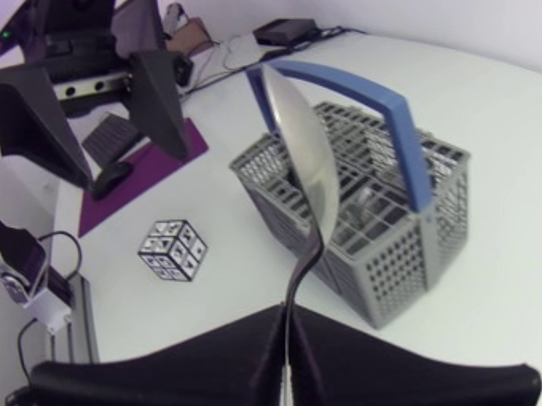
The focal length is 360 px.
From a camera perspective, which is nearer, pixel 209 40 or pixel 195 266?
pixel 195 266

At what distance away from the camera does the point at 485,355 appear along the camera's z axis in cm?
25.8

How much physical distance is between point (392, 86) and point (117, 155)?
71.9 centimetres

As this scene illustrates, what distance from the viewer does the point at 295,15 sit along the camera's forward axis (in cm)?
119.2

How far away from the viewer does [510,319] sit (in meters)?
0.27

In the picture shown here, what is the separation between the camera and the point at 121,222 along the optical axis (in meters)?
0.68

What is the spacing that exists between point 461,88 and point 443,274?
0.40 m

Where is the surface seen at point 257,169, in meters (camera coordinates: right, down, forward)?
(-0.015, -0.037, 0.400)

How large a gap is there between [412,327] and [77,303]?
471mm

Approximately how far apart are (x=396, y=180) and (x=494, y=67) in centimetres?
50.2

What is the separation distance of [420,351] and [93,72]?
33.8 centimetres

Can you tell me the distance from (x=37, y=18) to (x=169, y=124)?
13.0 cm

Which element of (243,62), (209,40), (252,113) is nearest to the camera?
(252,113)

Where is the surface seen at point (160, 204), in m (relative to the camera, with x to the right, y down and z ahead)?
(-0.209, 0.002, 0.663)

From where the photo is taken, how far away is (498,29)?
55.2cm

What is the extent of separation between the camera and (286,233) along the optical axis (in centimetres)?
39.9

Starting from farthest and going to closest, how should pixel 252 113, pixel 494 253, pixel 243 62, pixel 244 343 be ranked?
pixel 243 62 > pixel 252 113 > pixel 494 253 > pixel 244 343

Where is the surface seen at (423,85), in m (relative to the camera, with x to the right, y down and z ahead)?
(0.283, -0.225, 0.616)

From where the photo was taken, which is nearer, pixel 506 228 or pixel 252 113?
pixel 506 228

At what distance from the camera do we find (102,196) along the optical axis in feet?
2.61

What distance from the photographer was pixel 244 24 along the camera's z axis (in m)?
1.61

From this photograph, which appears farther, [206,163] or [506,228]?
[206,163]

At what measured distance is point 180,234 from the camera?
46.8 cm
